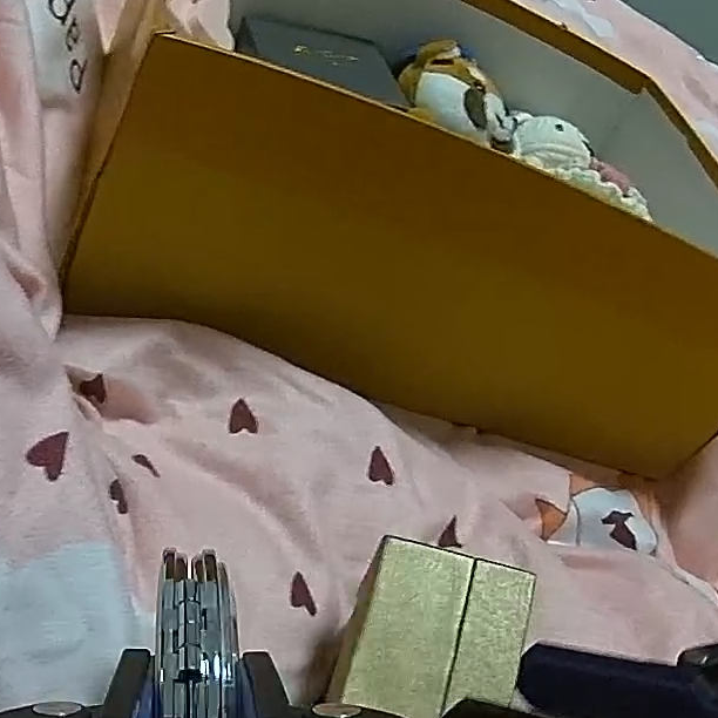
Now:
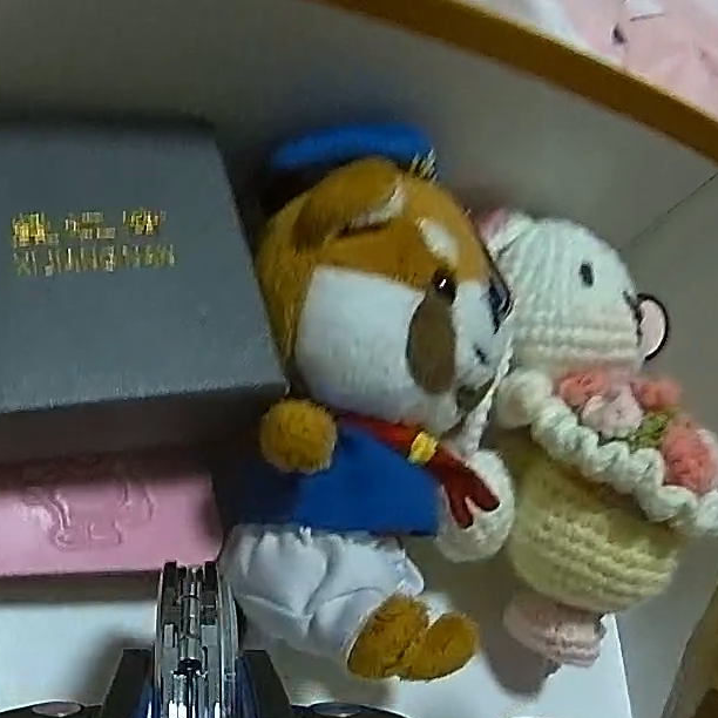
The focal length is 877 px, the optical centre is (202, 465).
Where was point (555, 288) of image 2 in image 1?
[541, 131]
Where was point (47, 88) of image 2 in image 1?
[306, 11]
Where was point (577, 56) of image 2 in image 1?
[539, 19]
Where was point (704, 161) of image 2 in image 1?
[623, 89]
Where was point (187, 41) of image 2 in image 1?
out of view
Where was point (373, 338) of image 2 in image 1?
[449, 97]
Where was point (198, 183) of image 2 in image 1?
[370, 55]
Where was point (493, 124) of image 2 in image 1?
[504, 56]
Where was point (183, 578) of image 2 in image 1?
on the gripper
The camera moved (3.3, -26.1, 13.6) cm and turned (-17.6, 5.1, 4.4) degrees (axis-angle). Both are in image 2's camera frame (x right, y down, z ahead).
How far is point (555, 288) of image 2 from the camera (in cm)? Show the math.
In image 1: (541, 131)
Lens distortion: too large to triangulate
Depth by eye ~ 22.0 cm
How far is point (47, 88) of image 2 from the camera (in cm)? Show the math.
In image 1: (306, 11)
Lens distortion: too large to triangulate
Depth by eye ~ 17.9 cm
